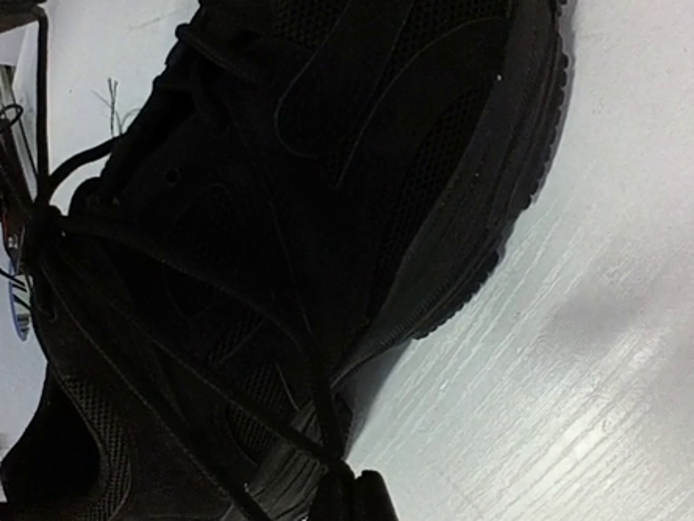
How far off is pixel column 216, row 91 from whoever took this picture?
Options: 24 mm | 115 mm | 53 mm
115 mm
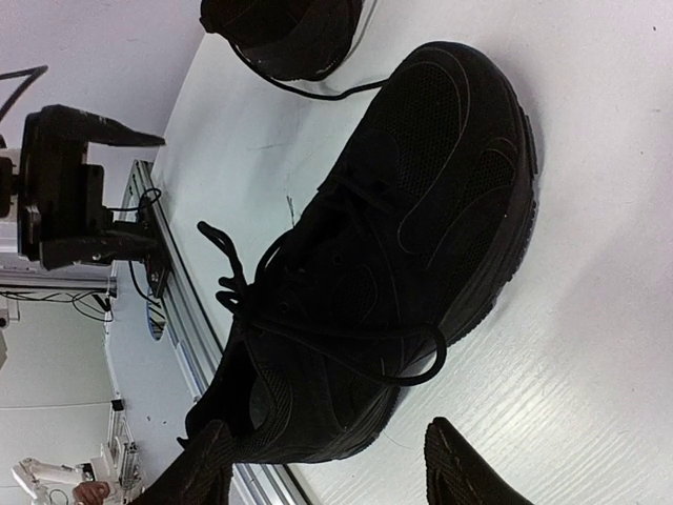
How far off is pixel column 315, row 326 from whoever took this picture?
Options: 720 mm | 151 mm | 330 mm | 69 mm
151 mm
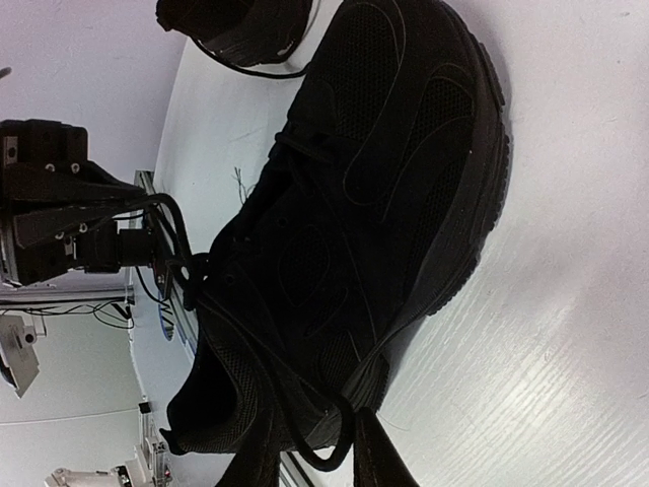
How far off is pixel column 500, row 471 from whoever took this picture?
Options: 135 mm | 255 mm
135 mm
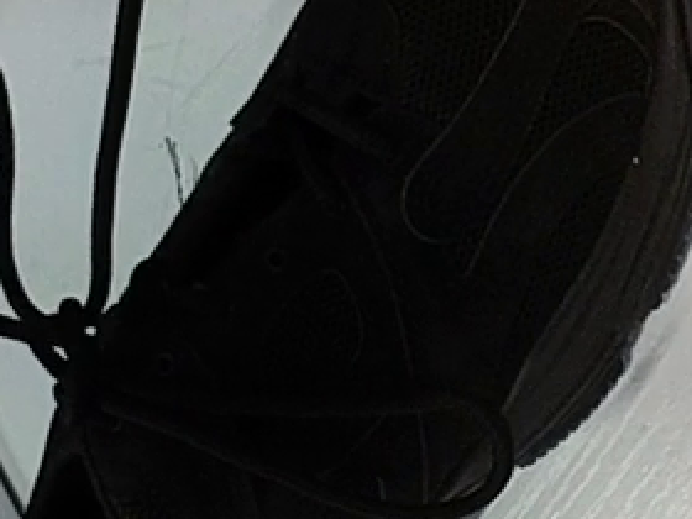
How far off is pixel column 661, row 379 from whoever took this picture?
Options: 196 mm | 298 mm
196 mm
